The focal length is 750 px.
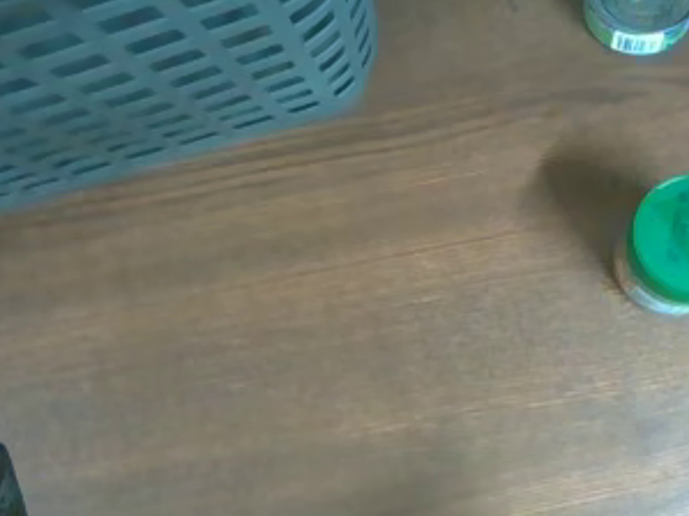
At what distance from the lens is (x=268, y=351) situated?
498 mm

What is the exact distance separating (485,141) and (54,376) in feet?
1.08

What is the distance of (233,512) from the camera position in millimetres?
485

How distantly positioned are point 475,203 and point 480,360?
0.10m

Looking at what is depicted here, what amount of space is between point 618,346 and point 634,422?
4.6 cm

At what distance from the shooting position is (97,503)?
0.51 metres

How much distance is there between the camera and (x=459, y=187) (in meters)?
0.49

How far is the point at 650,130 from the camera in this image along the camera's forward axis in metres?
0.47

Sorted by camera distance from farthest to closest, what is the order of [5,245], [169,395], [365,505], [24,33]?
[5,245] > [169,395] > [365,505] > [24,33]

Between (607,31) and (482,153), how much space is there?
0.371ft

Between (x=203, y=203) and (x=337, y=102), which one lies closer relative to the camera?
(x=337, y=102)

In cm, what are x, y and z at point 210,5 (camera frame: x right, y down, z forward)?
(-5.4, -10.3, 30.5)

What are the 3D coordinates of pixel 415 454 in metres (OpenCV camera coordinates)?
(0.045, 0.120, 0.466)

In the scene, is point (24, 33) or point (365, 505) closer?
point (24, 33)

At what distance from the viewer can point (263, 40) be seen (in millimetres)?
347

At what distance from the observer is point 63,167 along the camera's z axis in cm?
47.5

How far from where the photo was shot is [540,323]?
462 millimetres

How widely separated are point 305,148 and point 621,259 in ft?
0.73

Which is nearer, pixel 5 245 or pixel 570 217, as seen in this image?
pixel 570 217

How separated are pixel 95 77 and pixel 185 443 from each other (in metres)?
0.25

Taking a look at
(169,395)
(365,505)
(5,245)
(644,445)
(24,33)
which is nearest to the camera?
(24,33)

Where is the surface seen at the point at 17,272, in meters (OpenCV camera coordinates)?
(-0.229, 0.010, 0.548)

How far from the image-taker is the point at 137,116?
0.41m
